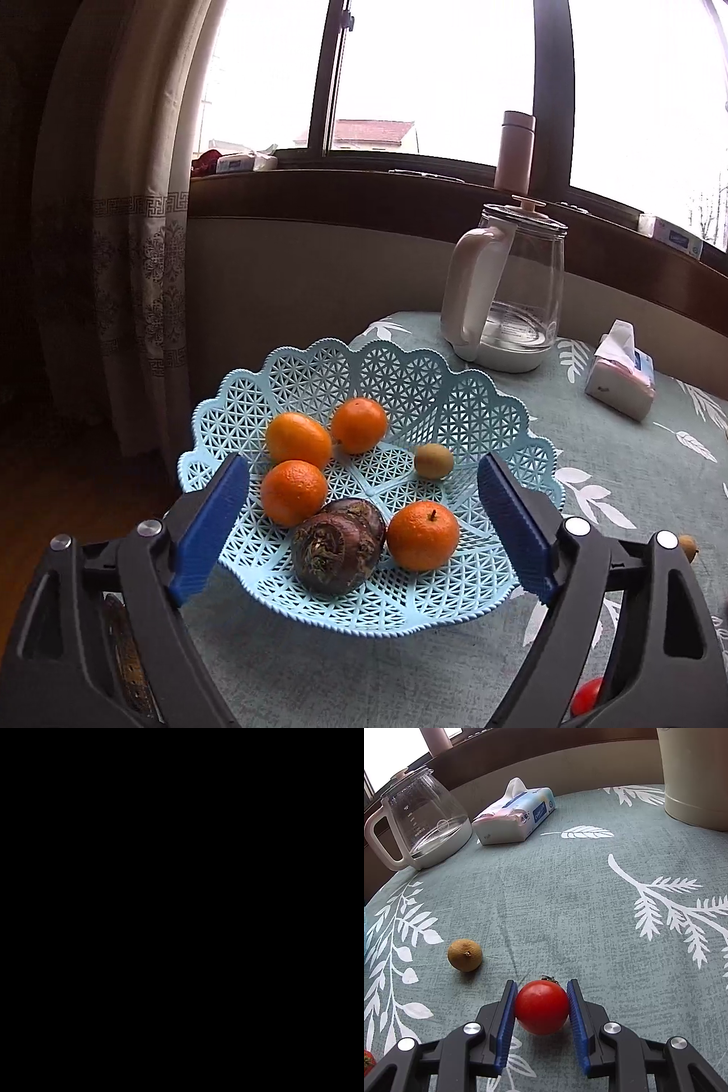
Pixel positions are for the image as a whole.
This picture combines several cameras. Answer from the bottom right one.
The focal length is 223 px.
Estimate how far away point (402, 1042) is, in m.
0.064
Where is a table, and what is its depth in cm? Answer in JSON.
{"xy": [616, 908], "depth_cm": 16.9}
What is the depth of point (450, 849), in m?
0.382
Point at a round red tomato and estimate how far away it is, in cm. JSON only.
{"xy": [541, 1006], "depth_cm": 10.4}
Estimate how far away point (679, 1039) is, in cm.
6.6
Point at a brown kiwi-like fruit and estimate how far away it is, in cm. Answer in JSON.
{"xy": [465, 955], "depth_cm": 16.2}
